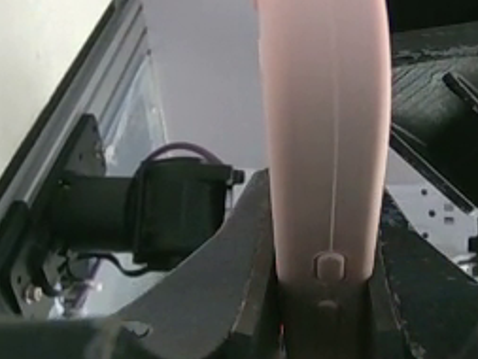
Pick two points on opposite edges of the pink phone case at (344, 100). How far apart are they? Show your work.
Real span ≈ 1.3 cm
Edges: (266, 108), (390, 96)
Span in pixels = √((390 - 266)² + (108 - 96)²) = 125 px
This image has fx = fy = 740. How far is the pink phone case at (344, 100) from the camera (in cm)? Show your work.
Depth = focal length × real span / span in pixels = 740 × 1.3 / 125 = 7.7 cm
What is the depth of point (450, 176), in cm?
22.0
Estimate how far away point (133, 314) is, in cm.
7.8
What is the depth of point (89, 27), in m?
0.686
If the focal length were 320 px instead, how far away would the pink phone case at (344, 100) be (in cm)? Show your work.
Depth = focal length × real span / span in pixels = 320 × 1.3 / 125 = 3.3 cm
